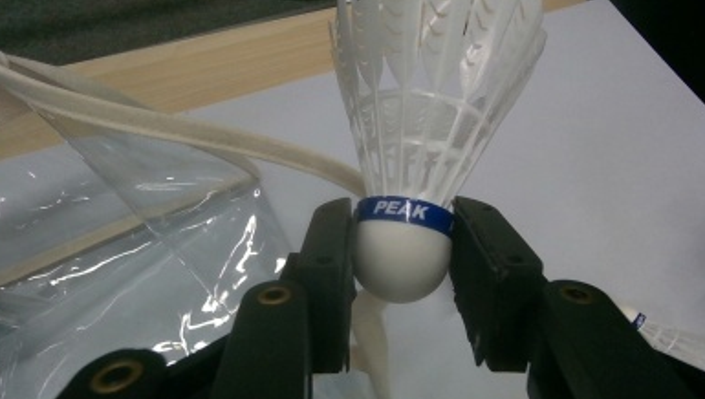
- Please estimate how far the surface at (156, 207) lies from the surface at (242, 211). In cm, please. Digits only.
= 6.6
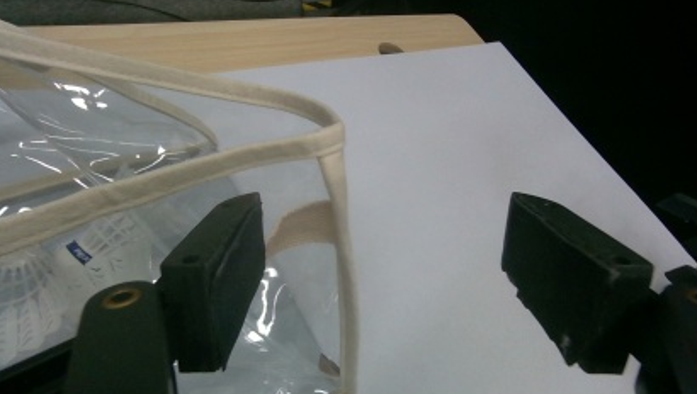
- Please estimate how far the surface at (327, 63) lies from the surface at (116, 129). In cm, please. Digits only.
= 25.0
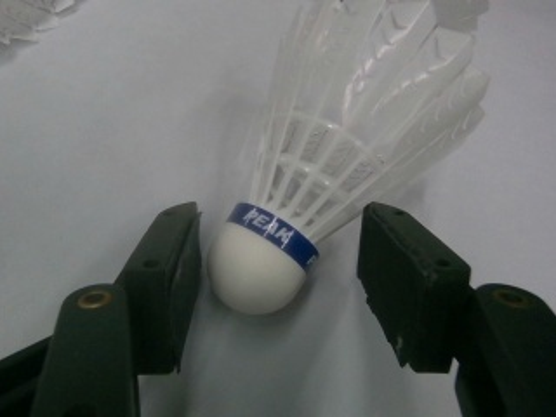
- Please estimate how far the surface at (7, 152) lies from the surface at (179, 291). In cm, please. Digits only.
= 8.7
